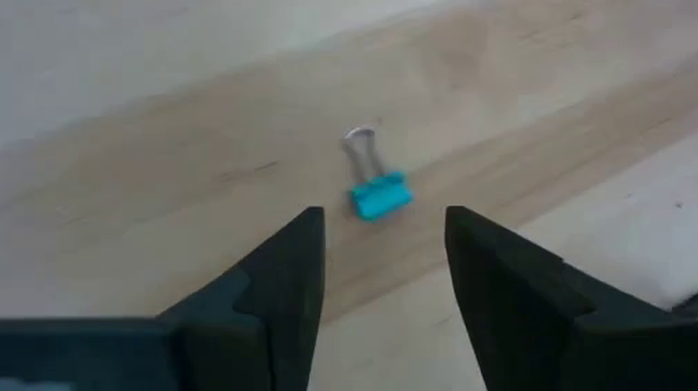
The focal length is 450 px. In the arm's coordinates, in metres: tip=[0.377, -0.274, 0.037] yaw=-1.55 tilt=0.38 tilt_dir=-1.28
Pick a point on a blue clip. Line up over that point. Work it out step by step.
Blue clip: at (381, 191)
Going straight down, the gripper lands at: (362, 204)
Error right in the picture ≈ 0.006 m
Error up in the picture ≈ 0.003 m
Picture right, in the arm's axes = (cos(yaw), sin(yaw)) = (cos(-1.55), sin(-1.55)) = (0.021, -1.000)
Picture up, in the arm's axes = (-sin(yaw), cos(yaw)) = (1.000, 0.021)
Move = error right × picture right + error up × picture up = 0.006 × (0.021, -1.000) + 0.003 × (1.000, 0.021) = (0.003, -0.006) m
Goal = tip + move = (0.377, -0.274) + (0.003, -0.006) = (0.380, -0.280) m
Length of the move = √(0.003² + (-0.006)²) = 0.007 m
Lined up before moving (within 0.02 m)? 0.007 < 0.02, so yes
